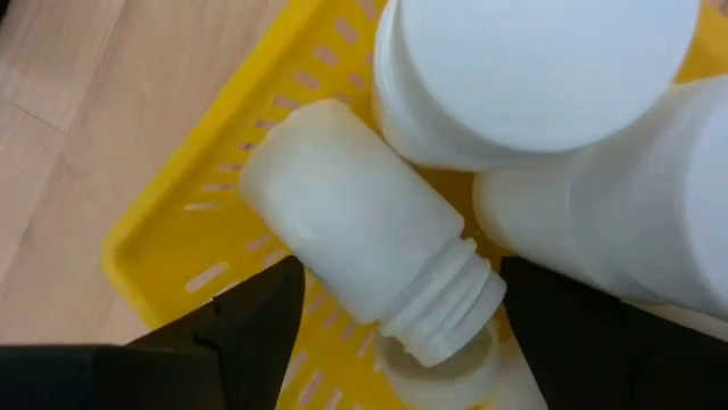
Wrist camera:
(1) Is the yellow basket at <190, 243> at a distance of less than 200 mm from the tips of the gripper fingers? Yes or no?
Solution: yes
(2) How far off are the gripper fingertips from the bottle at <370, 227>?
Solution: Looks like 2.9 cm.
